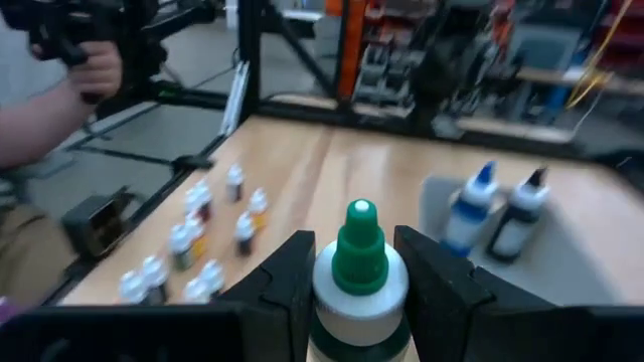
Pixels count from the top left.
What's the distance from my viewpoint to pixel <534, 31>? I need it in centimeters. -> roughly 182.2 cm
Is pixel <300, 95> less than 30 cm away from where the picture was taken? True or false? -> false
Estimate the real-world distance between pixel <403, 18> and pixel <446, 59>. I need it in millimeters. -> roughly 1929 mm
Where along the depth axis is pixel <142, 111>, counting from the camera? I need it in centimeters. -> roughly 273.2 cm
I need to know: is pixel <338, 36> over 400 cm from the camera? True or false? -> false
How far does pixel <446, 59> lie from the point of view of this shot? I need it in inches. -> roughly 17.3 in
